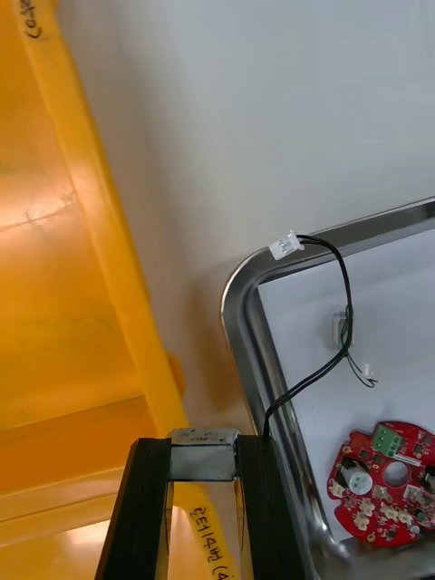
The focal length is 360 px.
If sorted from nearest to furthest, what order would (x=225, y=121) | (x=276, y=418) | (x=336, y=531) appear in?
(x=225, y=121), (x=276, y=418), (x=336, y=531)

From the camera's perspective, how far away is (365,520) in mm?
246

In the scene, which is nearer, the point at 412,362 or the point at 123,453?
the point at 123,453

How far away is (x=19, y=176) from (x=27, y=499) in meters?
0.19

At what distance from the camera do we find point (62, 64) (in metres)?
0.15

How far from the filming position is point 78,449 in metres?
0.21

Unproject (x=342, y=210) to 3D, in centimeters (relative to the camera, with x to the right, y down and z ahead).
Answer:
(8.5, -4.5, 22.6)

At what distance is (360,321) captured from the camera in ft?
0.78

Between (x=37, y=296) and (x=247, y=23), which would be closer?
(x=247, y=23)

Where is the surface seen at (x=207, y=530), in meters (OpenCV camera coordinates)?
(0.000, 0.135, 0.191)

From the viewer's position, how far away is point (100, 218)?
0.16m

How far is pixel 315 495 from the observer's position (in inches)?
10.17

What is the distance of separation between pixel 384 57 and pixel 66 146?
191 millimetres

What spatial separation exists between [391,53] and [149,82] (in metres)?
0.14

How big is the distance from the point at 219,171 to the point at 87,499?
7.91 inches

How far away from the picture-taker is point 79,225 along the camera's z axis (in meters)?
0.23

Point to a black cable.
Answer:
[348,308]

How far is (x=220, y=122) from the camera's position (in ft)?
0.71
